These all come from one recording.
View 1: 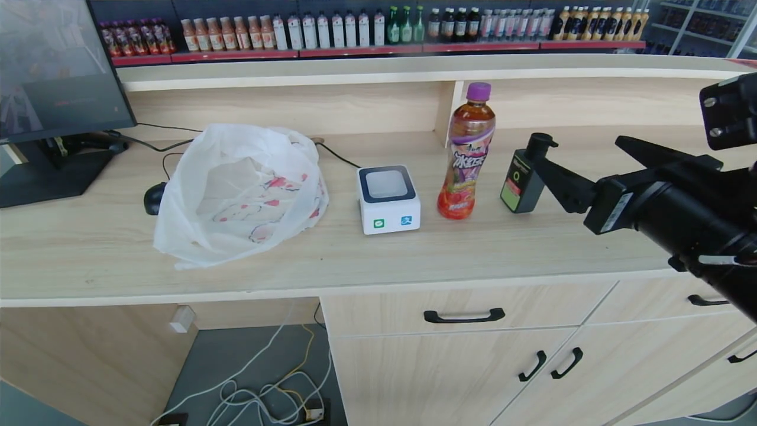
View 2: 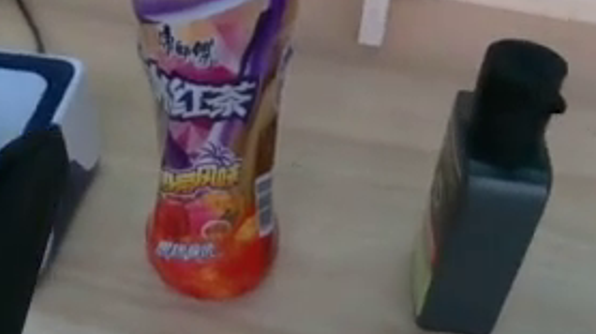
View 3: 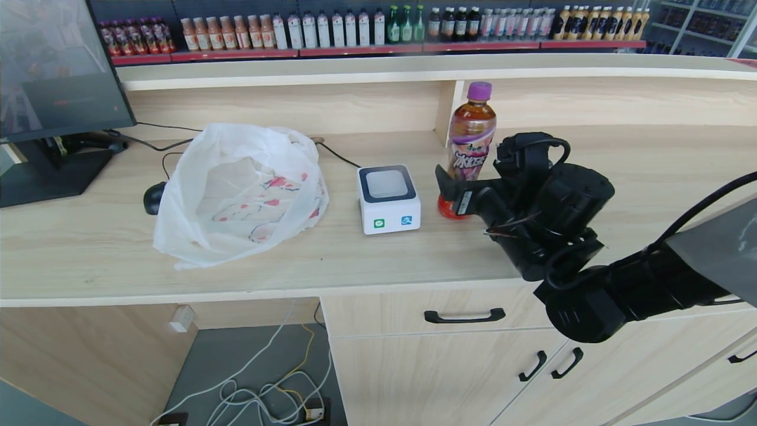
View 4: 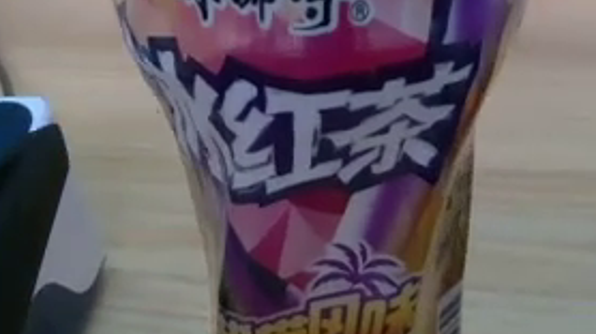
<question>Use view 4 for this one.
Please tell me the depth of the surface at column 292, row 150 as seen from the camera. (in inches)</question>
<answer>3.6</answer>
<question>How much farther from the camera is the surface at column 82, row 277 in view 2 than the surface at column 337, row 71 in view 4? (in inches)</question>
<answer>10.1</answer>
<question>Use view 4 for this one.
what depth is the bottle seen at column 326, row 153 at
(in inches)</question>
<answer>3.6</answer>
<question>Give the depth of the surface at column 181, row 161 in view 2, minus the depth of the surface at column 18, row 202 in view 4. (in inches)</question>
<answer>7.3</answer>
